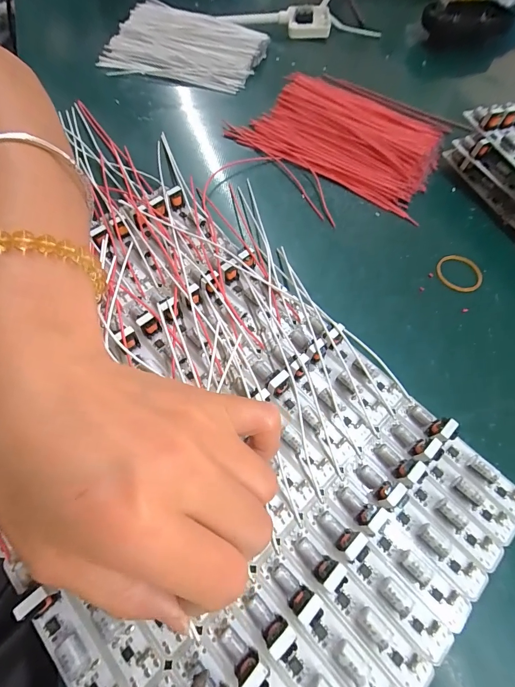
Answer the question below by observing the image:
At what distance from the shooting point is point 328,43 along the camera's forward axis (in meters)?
0.415

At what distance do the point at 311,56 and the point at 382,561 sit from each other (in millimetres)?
538

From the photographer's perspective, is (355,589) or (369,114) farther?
(369,114)

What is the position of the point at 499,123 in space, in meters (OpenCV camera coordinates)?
(0.190, -0.172, 0.269)

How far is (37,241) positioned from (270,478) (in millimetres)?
139

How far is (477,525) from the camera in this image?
0.540 ft

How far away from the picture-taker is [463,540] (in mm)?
161

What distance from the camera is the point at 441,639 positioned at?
143mm

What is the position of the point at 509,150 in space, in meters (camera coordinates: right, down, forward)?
(0.191, -0.146, 0.259)

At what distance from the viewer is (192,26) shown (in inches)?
15.02

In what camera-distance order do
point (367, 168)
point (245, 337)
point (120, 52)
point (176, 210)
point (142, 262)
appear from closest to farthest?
1. point (245, 337)
2. point (142, 262)
3. point (176, 210)
4. point (367, 168)
5. point (120, 52)

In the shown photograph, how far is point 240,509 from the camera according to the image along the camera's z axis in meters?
0.121

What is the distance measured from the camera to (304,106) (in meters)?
0.316

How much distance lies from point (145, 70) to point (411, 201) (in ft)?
1.008

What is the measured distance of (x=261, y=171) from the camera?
0.289 m

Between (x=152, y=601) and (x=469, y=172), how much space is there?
359 mm

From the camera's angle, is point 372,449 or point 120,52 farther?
point 120,52

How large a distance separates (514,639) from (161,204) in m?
0.302

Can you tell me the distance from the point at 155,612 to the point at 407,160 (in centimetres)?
33.3

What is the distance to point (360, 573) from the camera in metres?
0.153

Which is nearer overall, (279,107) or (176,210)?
(176,210)

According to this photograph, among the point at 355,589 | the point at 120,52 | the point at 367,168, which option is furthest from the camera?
the point at 120,52

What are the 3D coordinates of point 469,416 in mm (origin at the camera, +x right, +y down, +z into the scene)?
(119, 41, 192)
